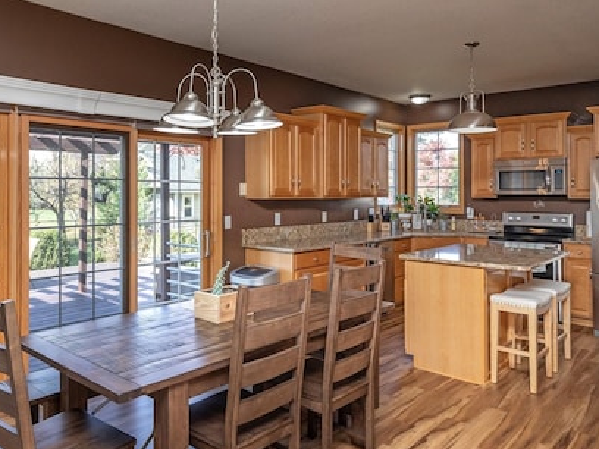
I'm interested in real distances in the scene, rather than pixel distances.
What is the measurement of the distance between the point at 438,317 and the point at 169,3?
3044 millimetres

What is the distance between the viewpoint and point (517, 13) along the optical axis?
392 cm

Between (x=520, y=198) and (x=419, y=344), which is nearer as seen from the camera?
(x=419, y=344)

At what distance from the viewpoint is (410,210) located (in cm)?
736

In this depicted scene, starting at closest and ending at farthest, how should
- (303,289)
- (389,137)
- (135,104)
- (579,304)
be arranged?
(303,289), (135,104), (579,304), (389,137)

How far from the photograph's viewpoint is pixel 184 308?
277cm

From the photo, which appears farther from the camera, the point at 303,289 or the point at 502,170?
the point at 502,170

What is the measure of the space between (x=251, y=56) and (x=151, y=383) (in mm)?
3783

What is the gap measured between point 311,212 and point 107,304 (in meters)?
2.75

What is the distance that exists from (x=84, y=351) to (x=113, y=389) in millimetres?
482

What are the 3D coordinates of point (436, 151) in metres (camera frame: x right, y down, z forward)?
(1.86, -0.99, 7.42)

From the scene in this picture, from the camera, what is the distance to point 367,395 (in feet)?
8.82

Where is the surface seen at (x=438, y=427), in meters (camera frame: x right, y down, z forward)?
(0.84, 1.25, 3.20)

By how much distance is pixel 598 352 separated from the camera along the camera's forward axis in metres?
4.86

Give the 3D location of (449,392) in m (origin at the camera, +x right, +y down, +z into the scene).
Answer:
(1.07, 1.21, 3.77)

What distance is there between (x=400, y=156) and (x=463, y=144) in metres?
0.84

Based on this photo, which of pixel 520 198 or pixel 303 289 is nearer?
pixel 303 289

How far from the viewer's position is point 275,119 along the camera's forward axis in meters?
2.58

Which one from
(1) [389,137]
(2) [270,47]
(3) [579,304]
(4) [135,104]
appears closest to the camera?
(4) [135,104]

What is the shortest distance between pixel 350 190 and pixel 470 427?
315 centimetres

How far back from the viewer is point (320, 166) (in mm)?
5419

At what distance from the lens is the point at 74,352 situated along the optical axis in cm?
198

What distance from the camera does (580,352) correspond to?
4.85m
